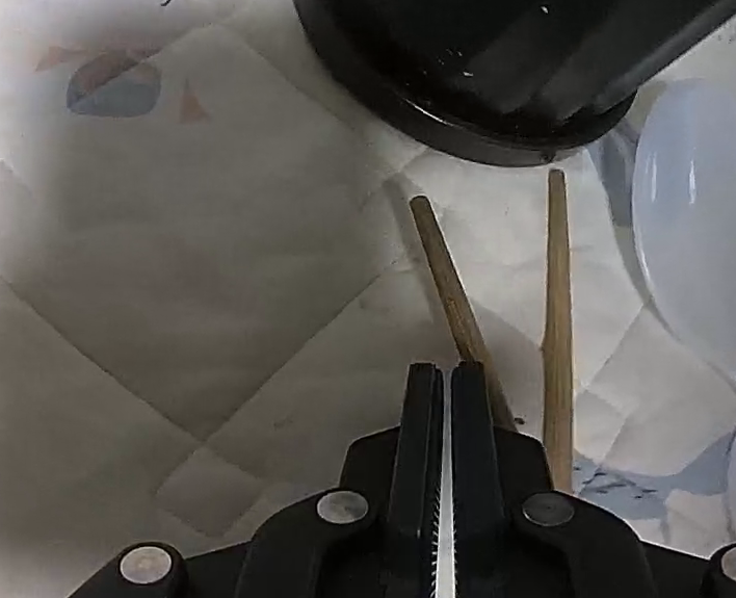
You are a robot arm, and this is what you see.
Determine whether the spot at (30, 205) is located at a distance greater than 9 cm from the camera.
yes

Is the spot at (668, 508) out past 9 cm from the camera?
yes

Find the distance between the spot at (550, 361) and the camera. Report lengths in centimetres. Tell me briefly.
About 15.7 cm.

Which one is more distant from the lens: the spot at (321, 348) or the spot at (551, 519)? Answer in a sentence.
The spot at (321, 348) is further.

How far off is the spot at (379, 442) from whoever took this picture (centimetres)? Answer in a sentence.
That's 10.4 cm.

